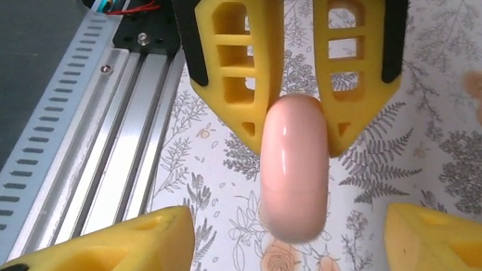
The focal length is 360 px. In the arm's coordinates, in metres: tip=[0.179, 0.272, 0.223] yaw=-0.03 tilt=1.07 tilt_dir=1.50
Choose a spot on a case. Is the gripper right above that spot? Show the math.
Case: pixel (294, 167)
Where the gripper would land: (286, 231)
Offset right in the image ≈ 0.002 m
Offset up in the image ≈ 0.015 m
Image right, in the arm's axes = (cos(yaw), sin(yaw)) = (cos(-0.03), sin(-0.03)) = (1.000, -0.030)
Image up, in the arm's axes = (-sin(yaw), cos(yaw)) = (0.030, 1.000)
Move = offset right × image right + offset up × image up = 0.002 × (1.000, -0.030) + 0.015 × (0.030, 1.000) = (0.002, 0.015) m
New position = tip + move = (0.179, 0.272) + (0.002, 0.015) = (0.181, 0.287) m
Distance to move = √(0.002² + 0.015²) = 0.015 m
Lined up (within 0.02 m)? 0.015 < 0.02, so yes
